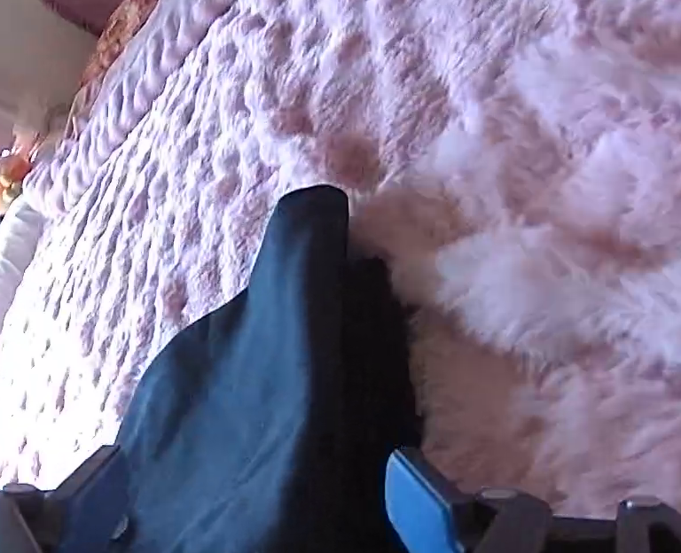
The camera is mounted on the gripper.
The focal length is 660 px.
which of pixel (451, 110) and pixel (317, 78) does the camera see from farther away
As for pixel (451, 110) and pixel (317, 78), the farther away is pixel (317, 78).
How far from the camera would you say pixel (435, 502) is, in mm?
Relative to the camera, pixel (435, 502) sits at a depth of 103 mm.
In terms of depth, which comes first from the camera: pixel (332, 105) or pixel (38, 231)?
Of pixel (38, 231) and pixel (332, 105), the one nearer the lens is pixel (332, 105).
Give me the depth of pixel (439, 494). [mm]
Pixel (439, 494) is at a depth of 103 mm.
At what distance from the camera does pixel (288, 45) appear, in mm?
Along the camera's viewing axis, pixel (288, 45) is 598 mm out.
